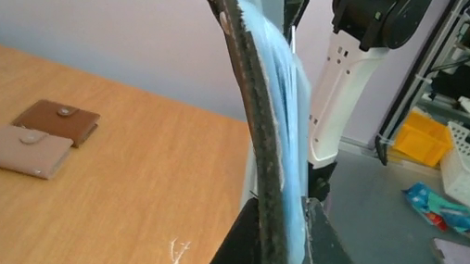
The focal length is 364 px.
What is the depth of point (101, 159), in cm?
58.4
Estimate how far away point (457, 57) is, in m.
0.80
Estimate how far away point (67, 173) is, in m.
0.54
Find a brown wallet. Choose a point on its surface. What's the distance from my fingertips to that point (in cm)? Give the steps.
Where the fingertips would meet: at (282, 218), depth: about 9.5 cm
Brown wallet: at (59, 121), depth: about 60.1 cm
Ahead = object depth - fingertip depth = 60.1 - 9.5 = 50.6 cm
Right of the fingertips: about -36.8 cm
Down from the fingertips: about 1.9 cm
Total distance = sqrt(ahead^2 + right^2 + down^2) = sqrt(50.6^2 + (-36.8)^2 + 1.9^2) = 62.6 cm
